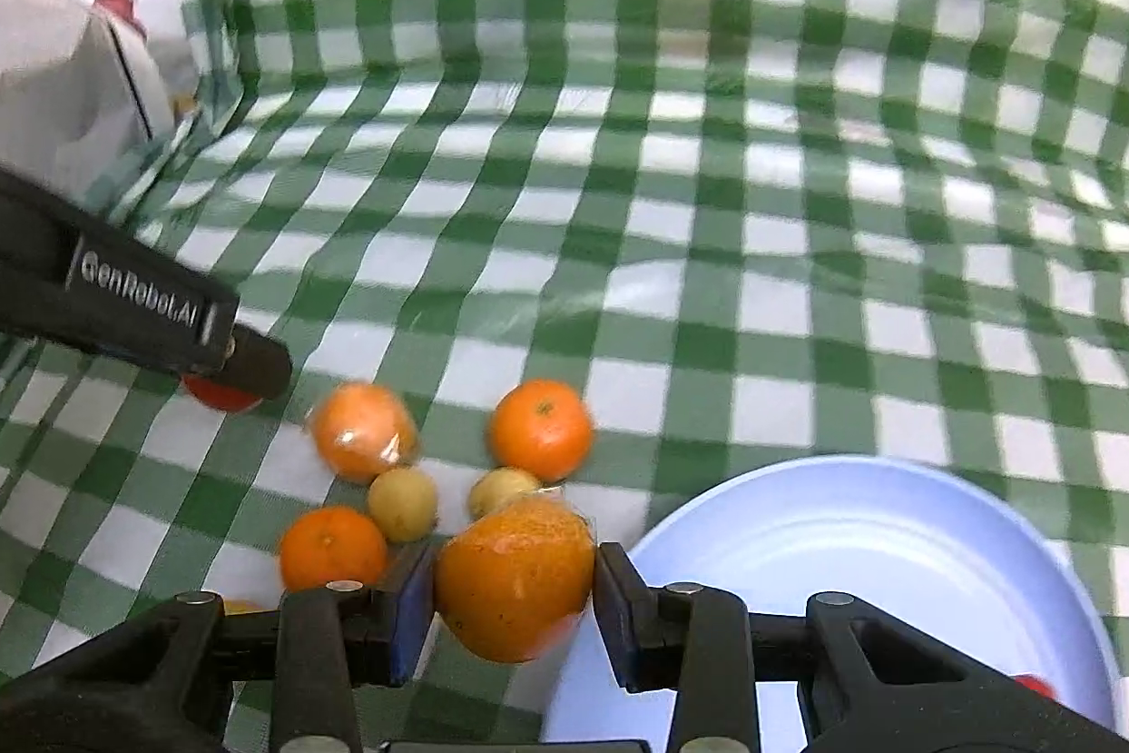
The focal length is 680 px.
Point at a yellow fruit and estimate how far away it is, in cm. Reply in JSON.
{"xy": [403, 495], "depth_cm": 23.2}
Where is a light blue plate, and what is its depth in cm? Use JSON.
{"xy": [937, 552], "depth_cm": 20.3}
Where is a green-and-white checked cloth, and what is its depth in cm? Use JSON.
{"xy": [776, 122], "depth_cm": 37.4}
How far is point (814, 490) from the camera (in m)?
0.214
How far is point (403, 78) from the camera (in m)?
0.450
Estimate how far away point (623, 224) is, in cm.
33.3
